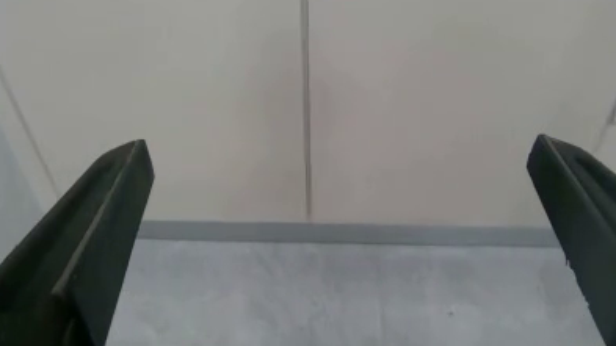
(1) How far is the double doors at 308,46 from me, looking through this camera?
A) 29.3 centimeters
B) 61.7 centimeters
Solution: B
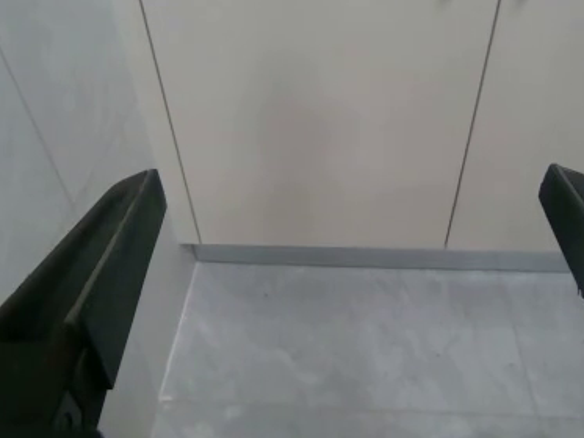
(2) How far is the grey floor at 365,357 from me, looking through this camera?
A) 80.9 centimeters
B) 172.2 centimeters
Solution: A
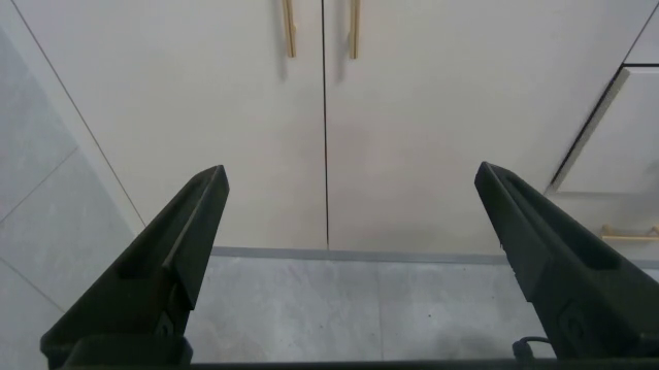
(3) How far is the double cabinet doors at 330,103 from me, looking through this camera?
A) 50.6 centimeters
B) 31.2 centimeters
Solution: A
